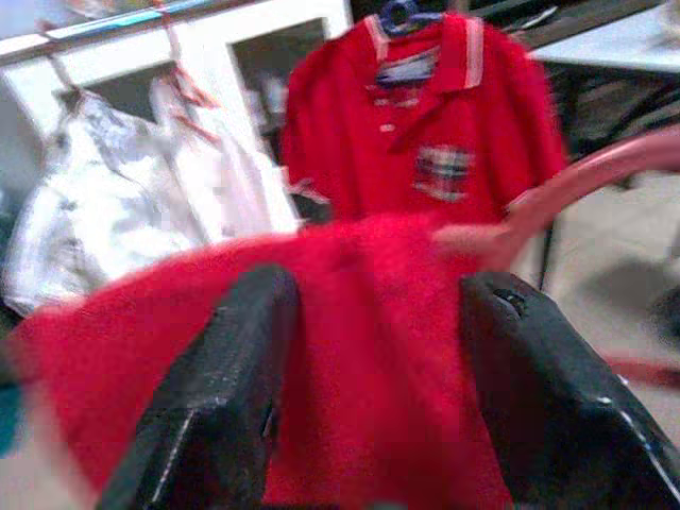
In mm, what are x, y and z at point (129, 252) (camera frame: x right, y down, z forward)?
(-207, -3, 413)

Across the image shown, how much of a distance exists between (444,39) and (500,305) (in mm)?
604

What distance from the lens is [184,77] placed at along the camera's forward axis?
514 mm

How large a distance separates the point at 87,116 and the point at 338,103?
0.355 m

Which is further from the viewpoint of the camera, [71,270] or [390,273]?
[71,270]

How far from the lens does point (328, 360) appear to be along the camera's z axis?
10.1 centimetres

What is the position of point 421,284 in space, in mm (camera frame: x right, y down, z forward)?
(17, 6, 95)

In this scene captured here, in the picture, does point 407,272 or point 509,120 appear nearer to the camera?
point 407,272

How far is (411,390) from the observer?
95 mm

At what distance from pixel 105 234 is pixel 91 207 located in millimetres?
31

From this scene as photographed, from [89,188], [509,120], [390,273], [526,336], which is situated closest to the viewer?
[526,336]

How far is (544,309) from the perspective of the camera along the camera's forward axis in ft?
0.242

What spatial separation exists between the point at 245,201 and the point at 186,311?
38.7 cm

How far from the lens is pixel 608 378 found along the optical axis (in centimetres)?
6.1

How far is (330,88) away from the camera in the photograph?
2.160 ft

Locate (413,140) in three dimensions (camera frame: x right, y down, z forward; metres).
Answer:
(0.108, -0.178, 0.668)

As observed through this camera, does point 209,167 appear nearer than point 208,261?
No

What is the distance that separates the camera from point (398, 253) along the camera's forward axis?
9.6 centimetres

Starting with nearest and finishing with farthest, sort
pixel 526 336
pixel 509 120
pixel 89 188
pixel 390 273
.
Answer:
pixel 526 336 → pixel 390 273 → pixel 89 188 → pixel 509 120

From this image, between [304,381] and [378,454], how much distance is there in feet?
0.079

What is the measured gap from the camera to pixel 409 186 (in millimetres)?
707

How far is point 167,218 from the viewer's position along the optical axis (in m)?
0.492
